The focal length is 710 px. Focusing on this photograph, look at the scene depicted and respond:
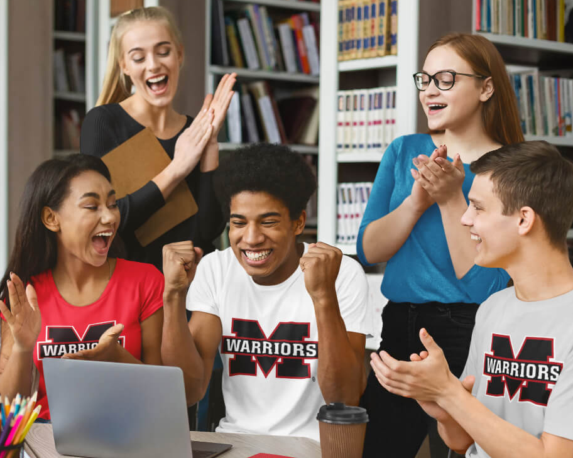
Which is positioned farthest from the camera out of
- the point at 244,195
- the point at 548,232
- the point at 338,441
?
the point at 244,195

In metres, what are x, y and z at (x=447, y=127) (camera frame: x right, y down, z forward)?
(0.43, -0.27, 1.92)

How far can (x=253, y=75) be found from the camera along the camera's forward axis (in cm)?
377

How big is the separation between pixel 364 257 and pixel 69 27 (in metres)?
3.44

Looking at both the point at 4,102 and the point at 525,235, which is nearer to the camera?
the point at 525,235

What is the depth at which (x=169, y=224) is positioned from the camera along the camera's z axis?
223 cm

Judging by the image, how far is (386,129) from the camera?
8.64 ft

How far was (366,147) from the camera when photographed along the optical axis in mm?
2704

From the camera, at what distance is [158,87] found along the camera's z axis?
7.32 ft

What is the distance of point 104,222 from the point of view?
1.92 meters

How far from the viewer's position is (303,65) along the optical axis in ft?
13.1

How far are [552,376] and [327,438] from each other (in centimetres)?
48

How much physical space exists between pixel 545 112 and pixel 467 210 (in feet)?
5.19

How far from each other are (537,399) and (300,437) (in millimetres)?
487

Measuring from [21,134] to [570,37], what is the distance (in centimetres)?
297

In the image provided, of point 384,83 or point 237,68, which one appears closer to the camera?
point 384,83

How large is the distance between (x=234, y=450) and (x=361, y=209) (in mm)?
1511

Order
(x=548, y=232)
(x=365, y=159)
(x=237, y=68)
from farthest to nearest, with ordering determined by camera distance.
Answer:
1. (x=237, y=68)
2. (x=365, y=159)
3. (x=548, y=232)

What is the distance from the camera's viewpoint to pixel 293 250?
1.89m

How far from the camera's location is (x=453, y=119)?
6.20 ft

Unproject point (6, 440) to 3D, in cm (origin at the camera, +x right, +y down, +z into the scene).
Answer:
(-43, 32, 108)

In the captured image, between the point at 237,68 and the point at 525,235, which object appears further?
the point at 237,68

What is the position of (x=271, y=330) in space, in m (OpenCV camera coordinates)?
(-0.04, 0.25, 1.78)
